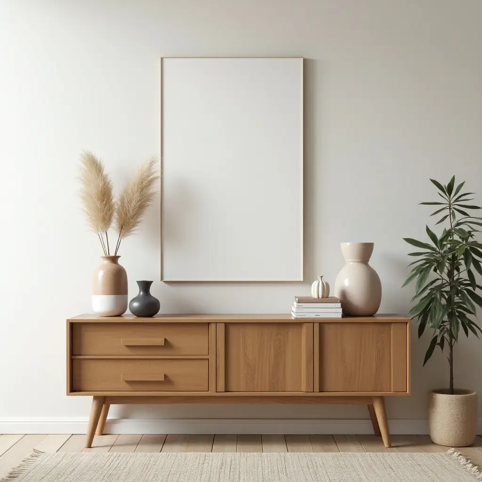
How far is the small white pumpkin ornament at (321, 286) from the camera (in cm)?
265.2
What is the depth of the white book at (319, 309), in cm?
260.2
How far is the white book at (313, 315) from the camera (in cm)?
260.2
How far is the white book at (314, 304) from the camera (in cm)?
260.4
